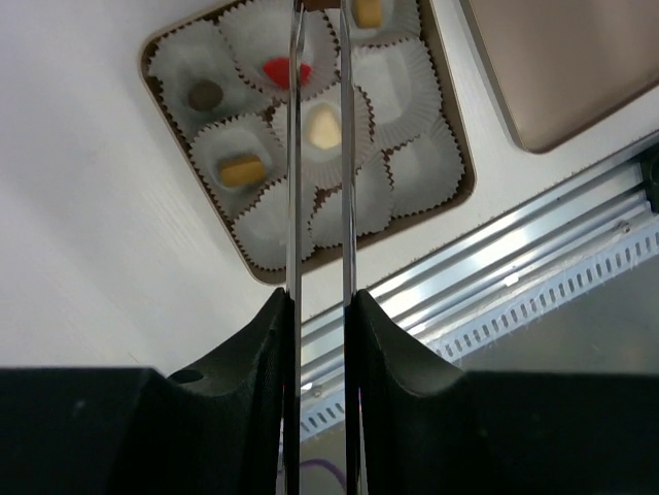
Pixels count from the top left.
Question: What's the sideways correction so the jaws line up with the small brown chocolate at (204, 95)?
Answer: It's 8.4 cm left.

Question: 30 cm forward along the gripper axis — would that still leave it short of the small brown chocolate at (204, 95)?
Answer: No.

